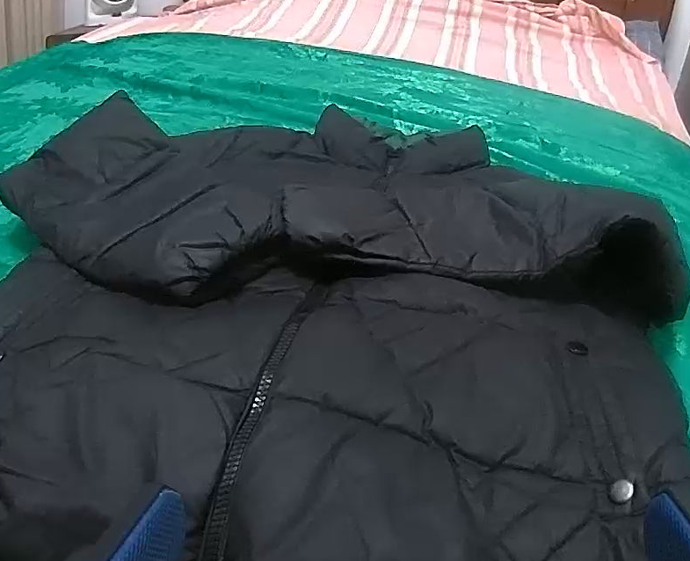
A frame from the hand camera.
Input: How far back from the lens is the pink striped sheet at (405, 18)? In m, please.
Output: 1.526m
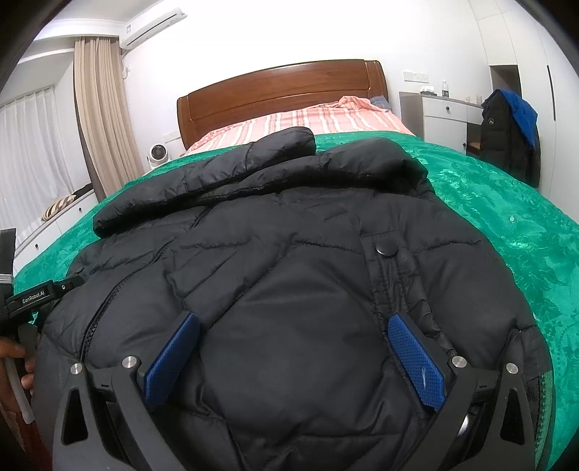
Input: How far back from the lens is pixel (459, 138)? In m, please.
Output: 1.217m
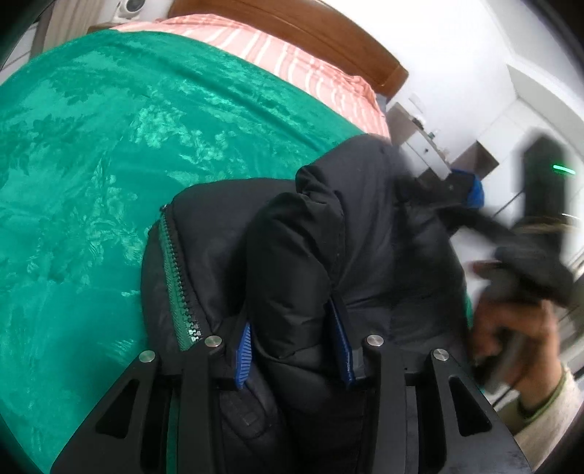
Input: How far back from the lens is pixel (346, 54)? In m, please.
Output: 1.196m
